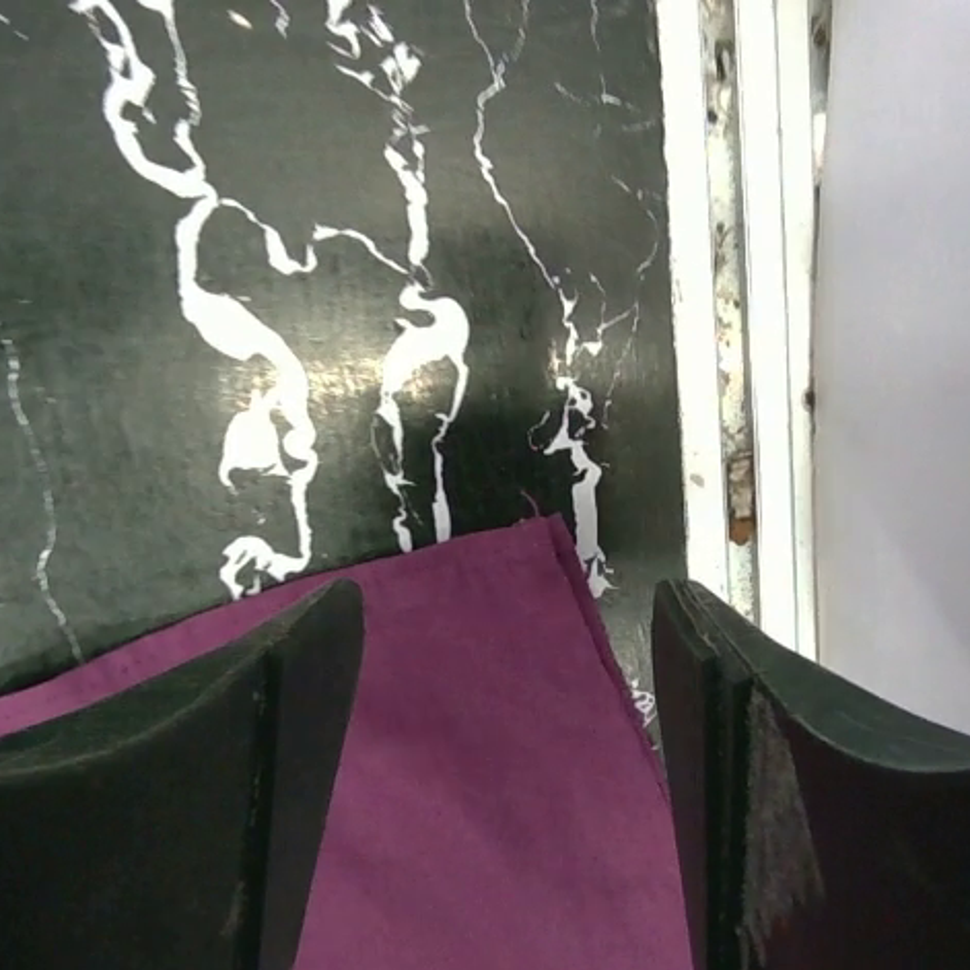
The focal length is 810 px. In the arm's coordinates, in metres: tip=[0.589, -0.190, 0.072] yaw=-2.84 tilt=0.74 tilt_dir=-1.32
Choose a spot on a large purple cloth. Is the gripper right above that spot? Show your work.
Large purple cloth: at (499, 853)
Where the gripper would land: (501, 539)
Gap right in the image ≈ 0.000 m
Gap up in the image ≈ -0.086 m
Image right, in the arm's axes = (cos(yaw), sin(yaw)) = (cos(-2.84), sin(-2.84)) = (-0.955, -0.297)
Image up, in the arm's axes = (-sin(yaw), cos(yaw)) = (0.297, -0.955)
Move = gap right × image right + gap up × image up = 0.000 × (-0.955, -0.297) + (-0.086) × (0.297, -0.955) = (-0.026, 0.082) m
Target = tip + move = (0.589, -0.190) + (-0.026, 0.082) = (0.563, -0.108) m
Distance to move = √((-0.026)² + 0.082²) = 0.086 m
Lined up (within 0.02 m)? 0.086 ≥ 0.02, so no
